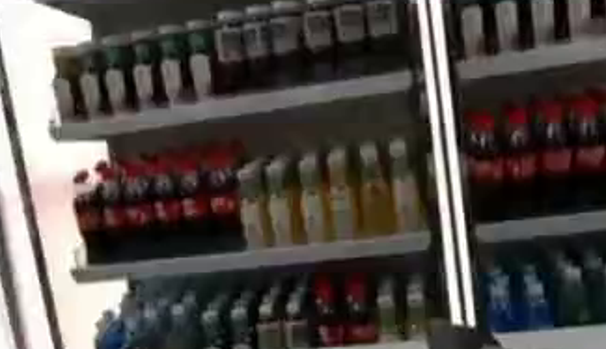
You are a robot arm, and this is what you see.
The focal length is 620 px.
From the viewpoint of this photo, point (58, 342) is 1.5 m away.
Relative to the camera, point (135, 94) sits at a depth of 1.5 m.
From the viewpoint, point (189, 303) is farther than point (550, 142) by approximately 0.2 m.
